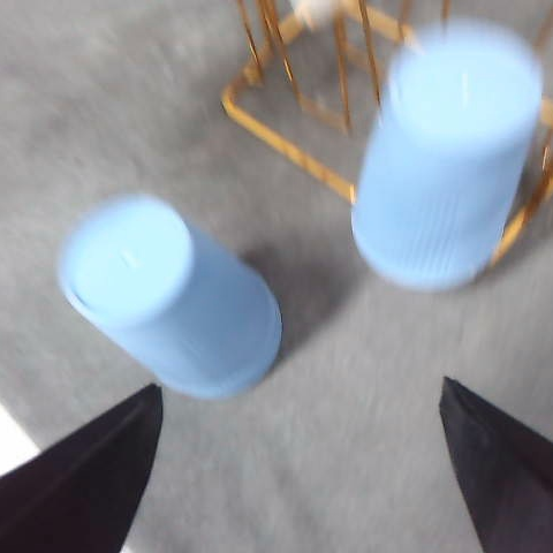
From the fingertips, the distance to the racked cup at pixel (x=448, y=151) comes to 0.11 m.
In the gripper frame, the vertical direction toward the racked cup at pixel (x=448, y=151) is up.
